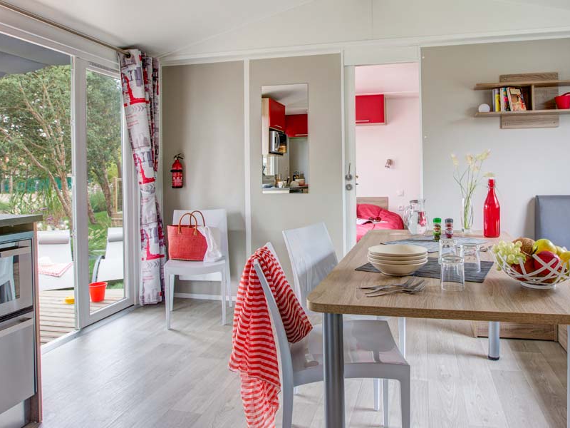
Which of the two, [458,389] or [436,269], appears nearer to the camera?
[436,269]

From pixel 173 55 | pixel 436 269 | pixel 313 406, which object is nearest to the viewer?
pixel 436 269

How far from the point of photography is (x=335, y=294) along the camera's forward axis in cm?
129

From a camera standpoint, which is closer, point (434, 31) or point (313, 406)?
point (313, 406)

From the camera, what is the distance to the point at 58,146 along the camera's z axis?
3290mm

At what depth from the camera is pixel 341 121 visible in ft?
12.2

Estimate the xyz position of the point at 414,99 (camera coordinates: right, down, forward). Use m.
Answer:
(1.78, -1.57, 5.88)

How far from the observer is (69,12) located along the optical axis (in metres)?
3.10

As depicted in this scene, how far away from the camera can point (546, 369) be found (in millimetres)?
2354

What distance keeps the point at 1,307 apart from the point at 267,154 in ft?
7.77

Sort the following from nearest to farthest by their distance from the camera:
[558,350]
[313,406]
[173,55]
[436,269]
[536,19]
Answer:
[436,269], [313,406], [558,350], [536,19], [173,55]

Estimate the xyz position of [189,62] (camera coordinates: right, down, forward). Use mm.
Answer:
(-852, -1383, 4153)

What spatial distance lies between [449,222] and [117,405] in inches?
73.6

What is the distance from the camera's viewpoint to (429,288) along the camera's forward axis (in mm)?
1329

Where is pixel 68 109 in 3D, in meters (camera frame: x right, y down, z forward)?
(-1.54, -0.75, 3.37)

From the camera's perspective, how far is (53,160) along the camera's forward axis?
3.26 m

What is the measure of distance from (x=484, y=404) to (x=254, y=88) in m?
3.07

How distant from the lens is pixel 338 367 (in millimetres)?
1242

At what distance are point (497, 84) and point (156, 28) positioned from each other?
2.68 m

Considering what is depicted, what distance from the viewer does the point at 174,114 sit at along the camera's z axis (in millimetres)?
4229

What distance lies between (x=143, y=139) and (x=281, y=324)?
111 inches

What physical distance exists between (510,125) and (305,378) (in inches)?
108
